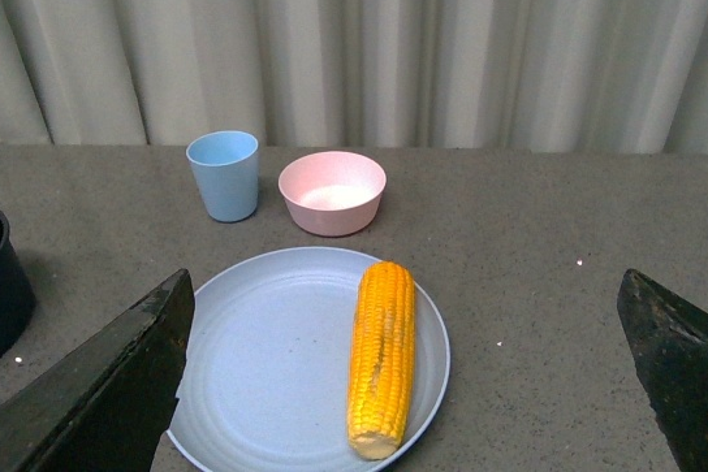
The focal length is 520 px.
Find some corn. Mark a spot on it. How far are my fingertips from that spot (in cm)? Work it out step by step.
Where the fingertips would meet: pixel (394, 282), depth ≈ 10.0 cm
Corn: pixel (379, 356), depth ≈ 36.9 cm
Ahead = object depth - fingertip depth = 36.9 - 10.0 = 26.9 cm
Right of the fingertips ≈ 1.1 cm
Down from the fingertips ≈ 11.4 cm
Distance = √(ahead² + right² + down²) = √(26.9² + 1.1² + 11.4²) = 29.2 cm
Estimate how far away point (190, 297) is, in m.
0.10
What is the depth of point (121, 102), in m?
0.72
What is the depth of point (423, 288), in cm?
49.7
